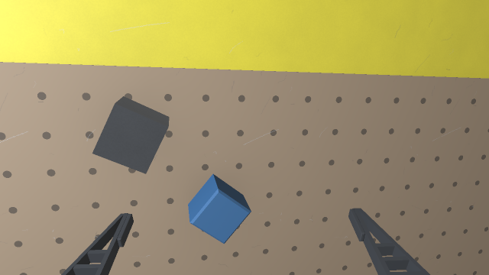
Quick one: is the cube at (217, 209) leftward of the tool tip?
yes
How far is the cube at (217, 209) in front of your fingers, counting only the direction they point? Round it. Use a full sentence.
The forward offset of the cube at (217, 209) from the gripper's fingertips along the gripper's pointing direction is 4 centimetres.
